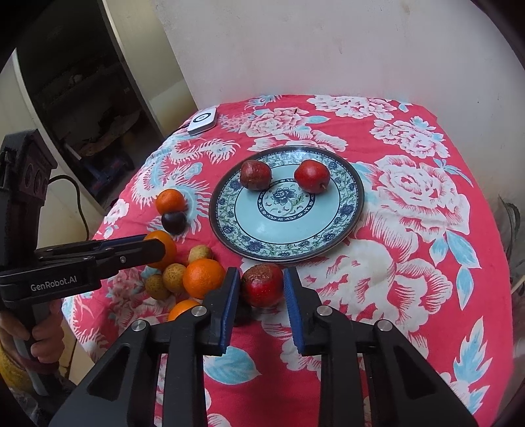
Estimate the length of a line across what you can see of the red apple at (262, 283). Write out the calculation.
Physical size ~ 2.9 cm
Edges: (262, 263), (262, 308)
Size in pixels = 308 - 263 = 45 px
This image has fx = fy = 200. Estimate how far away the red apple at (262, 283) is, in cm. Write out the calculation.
Distance from the camera = focal length * physical size / size in pixels = 200 * 2.9 / 45 = 12.9 cm
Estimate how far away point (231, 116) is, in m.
0.38
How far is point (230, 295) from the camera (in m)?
0.09
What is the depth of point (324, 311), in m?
0.08
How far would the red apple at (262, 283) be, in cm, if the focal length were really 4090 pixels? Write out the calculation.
Distance from the camera = focal length * physical size / size in pixels = 4090 * 2.9 / 45 = 263.6 cm
